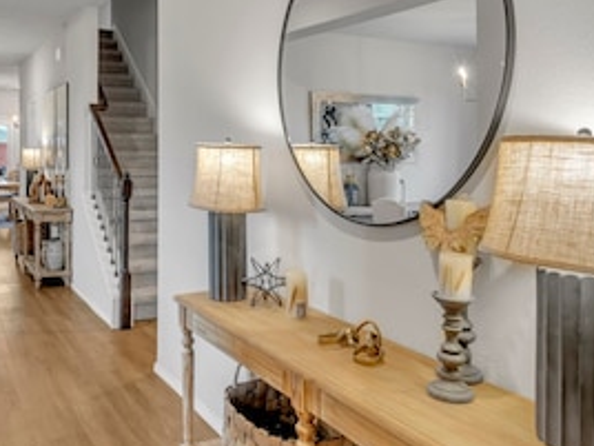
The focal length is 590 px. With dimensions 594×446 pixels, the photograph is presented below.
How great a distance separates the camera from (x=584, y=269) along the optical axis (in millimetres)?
1070

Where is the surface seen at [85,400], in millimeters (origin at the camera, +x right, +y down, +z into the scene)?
(-1144, 932, 3118)

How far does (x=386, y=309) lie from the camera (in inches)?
74.6

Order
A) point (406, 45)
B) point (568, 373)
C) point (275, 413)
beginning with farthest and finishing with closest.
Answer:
point (275, 413) → point (406, 45) → point (568, 373)

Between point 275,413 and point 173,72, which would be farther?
point 173,72

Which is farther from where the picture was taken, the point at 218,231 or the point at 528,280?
the point at 218,231

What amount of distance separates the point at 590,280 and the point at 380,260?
0.79m

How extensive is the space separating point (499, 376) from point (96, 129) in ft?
13.5

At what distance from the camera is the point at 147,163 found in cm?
553

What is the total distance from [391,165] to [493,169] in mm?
351

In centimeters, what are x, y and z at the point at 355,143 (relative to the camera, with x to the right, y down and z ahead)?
(18, -27, 195)

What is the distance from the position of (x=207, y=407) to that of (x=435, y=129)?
194 centimetres

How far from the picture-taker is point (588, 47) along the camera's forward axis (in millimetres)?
1342

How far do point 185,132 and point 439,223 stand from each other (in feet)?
6.31

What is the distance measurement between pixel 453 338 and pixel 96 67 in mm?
4346

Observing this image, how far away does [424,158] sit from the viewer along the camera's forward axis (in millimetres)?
1734

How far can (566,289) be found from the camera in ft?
3.90

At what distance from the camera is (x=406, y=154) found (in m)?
1.79

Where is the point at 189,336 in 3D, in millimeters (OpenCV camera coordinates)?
(-444, 441, 2366)

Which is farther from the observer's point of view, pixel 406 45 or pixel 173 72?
pixel 173 72

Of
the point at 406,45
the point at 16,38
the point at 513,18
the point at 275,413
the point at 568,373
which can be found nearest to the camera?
the point at 568,373

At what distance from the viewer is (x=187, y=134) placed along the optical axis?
3.08 meters

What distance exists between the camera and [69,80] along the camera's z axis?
215 inches
